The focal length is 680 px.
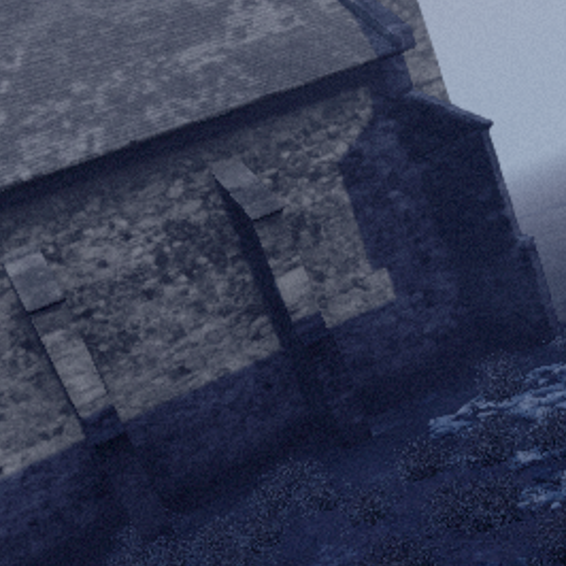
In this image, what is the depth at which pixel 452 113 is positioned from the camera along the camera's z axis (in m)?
14.8

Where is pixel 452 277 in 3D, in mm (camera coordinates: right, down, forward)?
(3852, 3, 15624)

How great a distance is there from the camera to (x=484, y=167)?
14.7 metres

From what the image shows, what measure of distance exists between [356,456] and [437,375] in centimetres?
364

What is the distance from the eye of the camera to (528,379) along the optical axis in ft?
41.5

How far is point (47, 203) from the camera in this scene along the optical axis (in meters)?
13.1

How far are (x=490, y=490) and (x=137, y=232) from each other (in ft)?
27.3

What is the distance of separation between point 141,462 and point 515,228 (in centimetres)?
923

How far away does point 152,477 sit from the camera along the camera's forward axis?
1305 centimetres

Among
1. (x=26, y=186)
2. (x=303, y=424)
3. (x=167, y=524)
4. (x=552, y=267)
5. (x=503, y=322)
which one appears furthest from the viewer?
(x=552, y=267)

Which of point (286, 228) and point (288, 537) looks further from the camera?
point (286, 228)

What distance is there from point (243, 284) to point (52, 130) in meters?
4.48

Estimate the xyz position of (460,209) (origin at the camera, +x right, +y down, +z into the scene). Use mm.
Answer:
(3869, -1441, 15218)

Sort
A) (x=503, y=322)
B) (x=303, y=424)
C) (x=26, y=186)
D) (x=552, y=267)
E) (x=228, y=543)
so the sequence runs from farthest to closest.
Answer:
(x=552, y=267), (x=503, y=322), (x=303, y=424), (x=26, y=186), (x=228, y=543)

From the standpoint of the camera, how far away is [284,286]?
1319cm

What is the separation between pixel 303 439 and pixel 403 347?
3063 millimetres

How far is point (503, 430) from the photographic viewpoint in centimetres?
1012

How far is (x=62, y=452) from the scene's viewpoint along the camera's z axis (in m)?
12.6

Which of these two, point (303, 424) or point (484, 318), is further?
point (484, 318)

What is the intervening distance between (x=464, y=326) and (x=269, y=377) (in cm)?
483

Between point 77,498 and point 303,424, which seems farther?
point 303,424

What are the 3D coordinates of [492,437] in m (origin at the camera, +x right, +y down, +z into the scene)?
(3.08, 2.29, 9.64)

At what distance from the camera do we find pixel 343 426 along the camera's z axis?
13.2 metres
